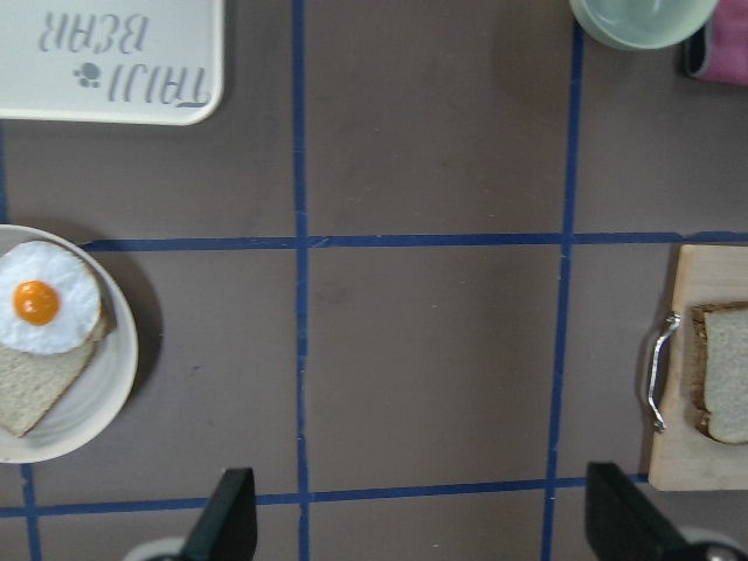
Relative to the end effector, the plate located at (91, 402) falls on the left.
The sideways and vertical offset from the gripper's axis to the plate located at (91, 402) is 0.258m left and 0.081m down.
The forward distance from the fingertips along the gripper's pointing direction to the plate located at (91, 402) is 0.299m.
